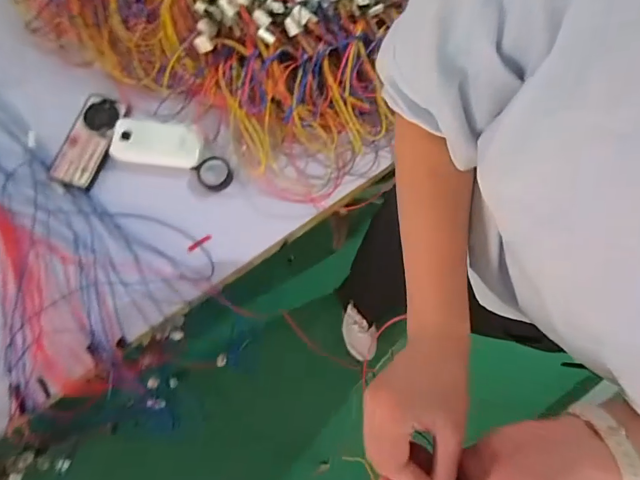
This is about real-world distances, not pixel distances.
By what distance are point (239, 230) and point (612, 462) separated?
53.5 centimetres

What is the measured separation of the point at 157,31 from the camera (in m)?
0.659

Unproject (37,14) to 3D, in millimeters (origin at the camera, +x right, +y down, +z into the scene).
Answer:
(-449, -359, 645)

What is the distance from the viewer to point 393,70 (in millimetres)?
322

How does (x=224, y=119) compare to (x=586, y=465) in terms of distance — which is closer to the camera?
(x=586, y=465)

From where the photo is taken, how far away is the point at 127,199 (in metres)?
0.652

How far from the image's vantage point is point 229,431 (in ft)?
4.095

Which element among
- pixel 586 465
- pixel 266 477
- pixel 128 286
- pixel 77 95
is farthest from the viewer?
pixel 266 477

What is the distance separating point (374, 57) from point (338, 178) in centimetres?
20.5

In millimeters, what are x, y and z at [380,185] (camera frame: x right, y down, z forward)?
(100, -89, 670)

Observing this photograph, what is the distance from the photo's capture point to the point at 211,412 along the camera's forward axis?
1.243 meters

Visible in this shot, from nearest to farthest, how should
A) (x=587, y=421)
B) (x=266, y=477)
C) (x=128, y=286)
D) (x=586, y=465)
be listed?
(x=586, y=465) < (x=587, y=421) < (x=128, y=286) < (x=266, y=477)

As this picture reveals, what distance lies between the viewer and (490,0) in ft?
0.658

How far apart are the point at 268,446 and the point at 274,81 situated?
43.08 inches

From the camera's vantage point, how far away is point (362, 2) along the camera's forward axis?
2.147 feet

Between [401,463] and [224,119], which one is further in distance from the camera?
[224,119]

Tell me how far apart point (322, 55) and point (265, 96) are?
111 mm

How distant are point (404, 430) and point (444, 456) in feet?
0.124

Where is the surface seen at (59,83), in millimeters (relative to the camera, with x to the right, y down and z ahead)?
(-441, -266, 686)

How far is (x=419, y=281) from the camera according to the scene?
0.374 m

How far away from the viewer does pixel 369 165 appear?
0.661 meters

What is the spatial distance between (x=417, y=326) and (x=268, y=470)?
110.7 cm

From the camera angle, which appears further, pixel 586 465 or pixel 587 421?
pixel 587 421
